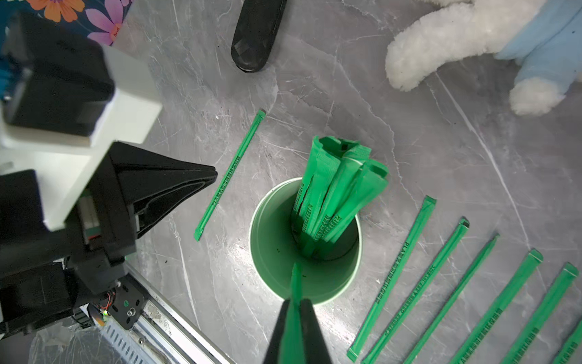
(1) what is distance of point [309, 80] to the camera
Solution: 374 millimeters
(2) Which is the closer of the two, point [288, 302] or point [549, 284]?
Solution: point [288, 302]
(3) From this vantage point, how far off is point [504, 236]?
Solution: 297 millimeters
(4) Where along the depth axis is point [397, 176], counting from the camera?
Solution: 333 millimeters
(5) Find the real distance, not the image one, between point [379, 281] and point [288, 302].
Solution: 284 millimeters
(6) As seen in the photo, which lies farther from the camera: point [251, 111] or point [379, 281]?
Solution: point [251, 111]
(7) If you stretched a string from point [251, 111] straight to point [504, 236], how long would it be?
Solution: 397 millimeters
